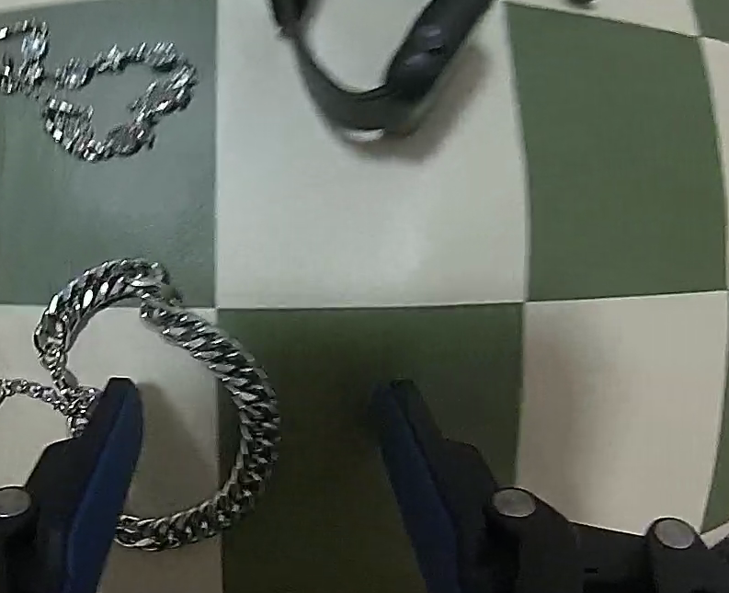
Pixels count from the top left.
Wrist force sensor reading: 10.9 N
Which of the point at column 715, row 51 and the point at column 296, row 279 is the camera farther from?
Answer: My answer is the point at column 715, row 51.
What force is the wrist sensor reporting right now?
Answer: The wrist sensor is reporting a force of 10.9 N.
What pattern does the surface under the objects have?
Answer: Green and cream checks
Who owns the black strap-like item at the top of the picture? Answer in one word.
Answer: Unknown
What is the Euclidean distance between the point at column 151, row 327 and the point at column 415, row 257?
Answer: Close to 63 mm.
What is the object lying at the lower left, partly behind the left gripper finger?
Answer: A chunky silver chain
